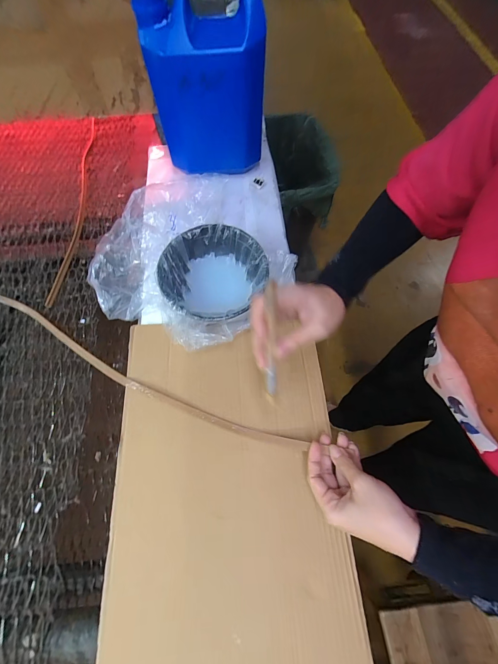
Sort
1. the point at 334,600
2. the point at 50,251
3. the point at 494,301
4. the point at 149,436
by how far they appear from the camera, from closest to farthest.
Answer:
1. the point at 494,301
2. the point at 334,600
3. the point at 149,436
4. the point at 50,251

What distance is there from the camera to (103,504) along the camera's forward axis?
0.548 metres

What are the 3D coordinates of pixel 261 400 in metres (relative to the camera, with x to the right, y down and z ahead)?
(0.017, 0.094, 0.419)

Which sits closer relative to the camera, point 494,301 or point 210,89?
point 494,301

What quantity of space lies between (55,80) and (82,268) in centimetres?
33.4

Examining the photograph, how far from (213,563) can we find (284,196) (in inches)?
35.25

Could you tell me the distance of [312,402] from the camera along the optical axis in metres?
0.415

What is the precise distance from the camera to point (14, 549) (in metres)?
0.382

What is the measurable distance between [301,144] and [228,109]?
0.691 meters

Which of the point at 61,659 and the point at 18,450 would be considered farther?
the point at 18,450

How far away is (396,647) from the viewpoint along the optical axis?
1.794 feet

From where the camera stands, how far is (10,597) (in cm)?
36.3

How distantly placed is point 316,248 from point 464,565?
1388mm

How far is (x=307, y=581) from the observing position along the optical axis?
1.165 feet

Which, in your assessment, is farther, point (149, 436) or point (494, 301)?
point (149, 436)

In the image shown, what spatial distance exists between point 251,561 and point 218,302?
0.346 m

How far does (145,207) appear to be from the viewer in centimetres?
45.9

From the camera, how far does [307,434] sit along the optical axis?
1.307 ft

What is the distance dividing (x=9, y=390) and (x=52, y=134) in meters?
0.665

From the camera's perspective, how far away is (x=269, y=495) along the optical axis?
417 mm

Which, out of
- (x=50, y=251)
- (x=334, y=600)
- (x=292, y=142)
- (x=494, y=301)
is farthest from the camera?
(x=292, y=142)

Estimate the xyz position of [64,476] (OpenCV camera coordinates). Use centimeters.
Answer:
(-25.9, 19.8, 41.0)

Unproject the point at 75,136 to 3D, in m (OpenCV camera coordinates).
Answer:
(-0.445, -0.507, 0.683)
